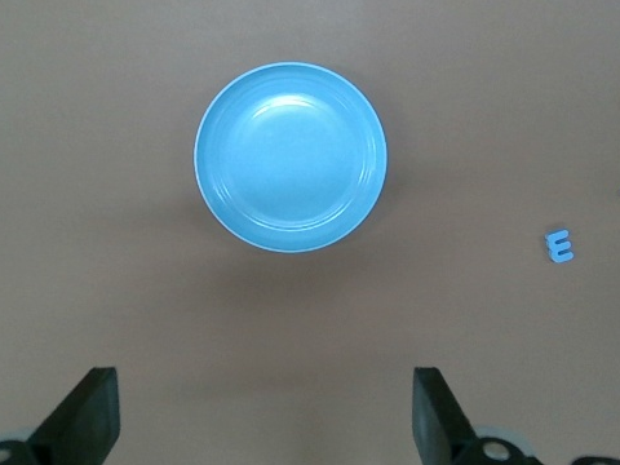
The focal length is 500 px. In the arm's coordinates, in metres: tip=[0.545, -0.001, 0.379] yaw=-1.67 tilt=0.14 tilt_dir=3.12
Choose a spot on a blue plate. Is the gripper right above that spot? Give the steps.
Blue plate: pixel (289, 150)
Where the gripper would land: (284, 167)
Error right in the picture: about 0.006 m
Error up in the picture: about 0.019 m
Picture right, in the arm's axes = (cos(yaw), sin(yaw)) = (cos(-1.67), sin(-1.67)) = (-0.099, -0.995)
Picture up, in the arm's axes = (-sin(yaw), cos(yaw)) = (0.995, -0.099)
Move = error right * picture right + error up * picture up = 0.006 * (-0.099, -0.995) + 0.019 * (0.995, -0.099) = (0.018, -0.008) m
Target = tip + move = (0.545, -0.001) + (0.018, -0.008) = (0.563, -0.009) m
Length of the move = sqrt(0.018^2 + (-0.008)^2) = 0.01970 m
Lined up (within 0.02 m)? 0.01970 < 0.02, so yes
